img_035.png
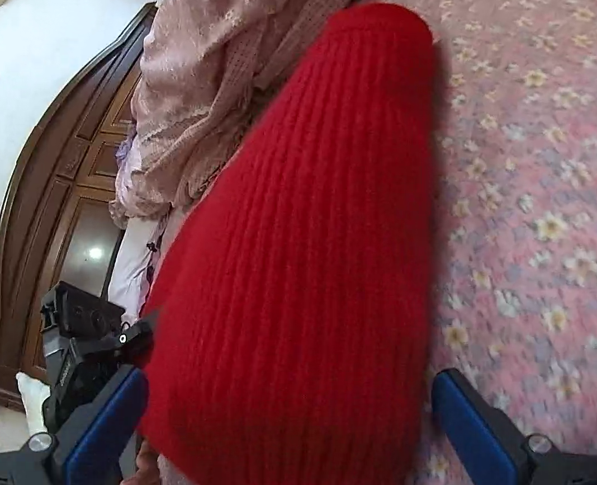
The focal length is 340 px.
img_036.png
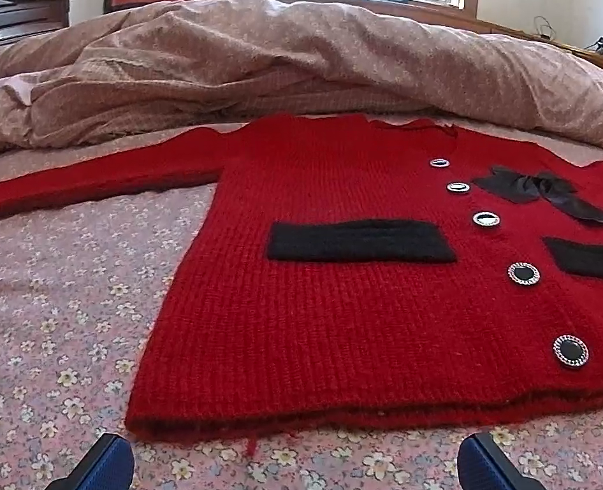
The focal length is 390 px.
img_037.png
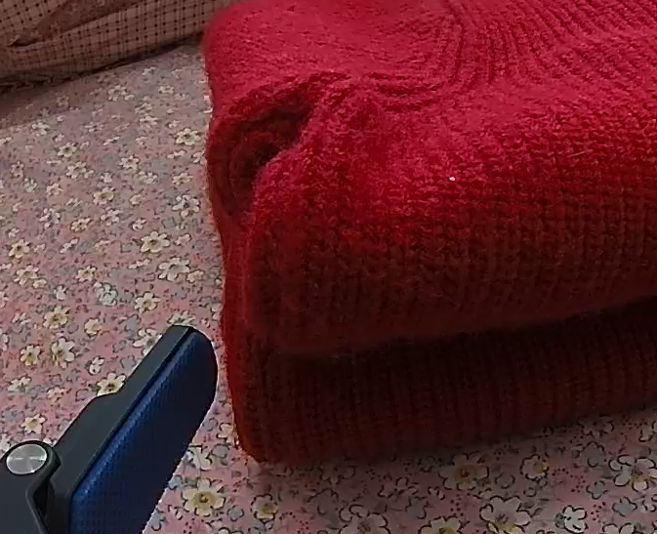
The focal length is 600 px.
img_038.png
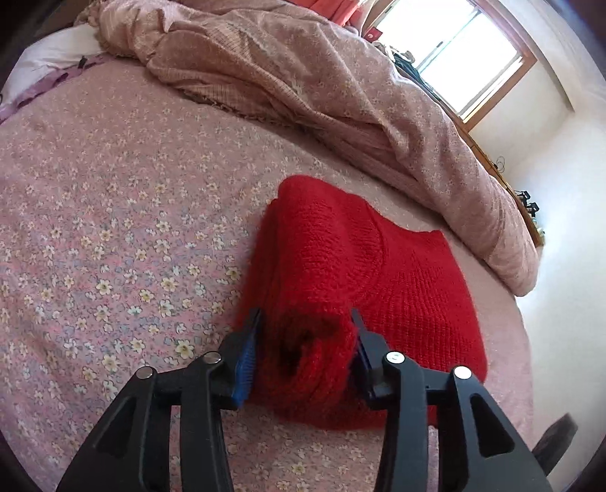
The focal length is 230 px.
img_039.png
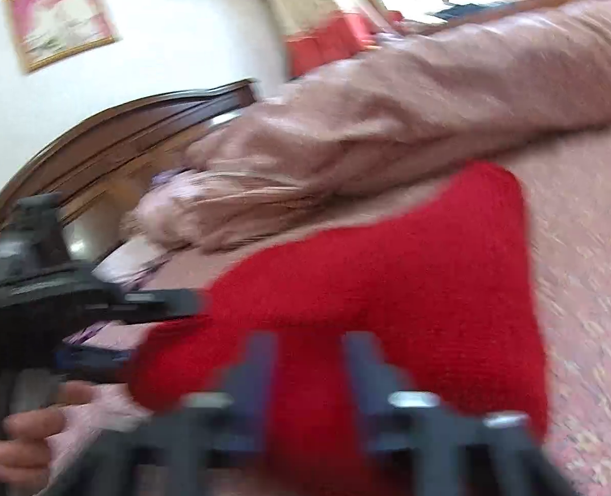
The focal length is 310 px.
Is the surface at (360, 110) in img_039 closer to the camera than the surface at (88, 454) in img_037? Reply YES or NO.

NO.

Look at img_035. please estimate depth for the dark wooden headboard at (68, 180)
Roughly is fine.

1170 mm.

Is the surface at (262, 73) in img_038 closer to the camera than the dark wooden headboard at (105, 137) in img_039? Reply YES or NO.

YES.

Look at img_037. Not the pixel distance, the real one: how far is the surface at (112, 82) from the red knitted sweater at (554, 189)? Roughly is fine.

303 mm.

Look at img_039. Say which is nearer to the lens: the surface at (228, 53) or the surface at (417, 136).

The surface at (417, 136).

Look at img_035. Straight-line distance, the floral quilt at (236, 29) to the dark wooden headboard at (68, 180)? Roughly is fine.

1261 mm.

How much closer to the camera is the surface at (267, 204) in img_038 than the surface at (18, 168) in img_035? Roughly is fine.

802 mm.

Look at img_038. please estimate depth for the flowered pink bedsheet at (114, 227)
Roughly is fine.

136 mm.

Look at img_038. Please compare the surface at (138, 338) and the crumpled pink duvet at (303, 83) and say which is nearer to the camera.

The surface at (138, 338).

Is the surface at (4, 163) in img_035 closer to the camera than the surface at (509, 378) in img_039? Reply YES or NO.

NO.

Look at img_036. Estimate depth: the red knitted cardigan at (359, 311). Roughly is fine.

191 mm.

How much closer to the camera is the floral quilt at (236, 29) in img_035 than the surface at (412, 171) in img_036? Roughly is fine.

96 mm.

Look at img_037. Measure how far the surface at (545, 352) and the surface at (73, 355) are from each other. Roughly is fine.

154 mm.

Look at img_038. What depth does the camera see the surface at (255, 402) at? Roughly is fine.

126 mm.

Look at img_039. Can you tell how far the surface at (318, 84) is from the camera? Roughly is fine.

463 mm.

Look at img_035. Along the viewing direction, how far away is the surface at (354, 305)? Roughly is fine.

100 mm.

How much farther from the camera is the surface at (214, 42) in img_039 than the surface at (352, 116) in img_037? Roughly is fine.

1610 mm.

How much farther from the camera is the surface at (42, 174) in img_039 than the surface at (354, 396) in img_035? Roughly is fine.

821 mm.

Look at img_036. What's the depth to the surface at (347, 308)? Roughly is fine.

193 mm.

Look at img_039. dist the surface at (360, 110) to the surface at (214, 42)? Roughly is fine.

1937 mm.

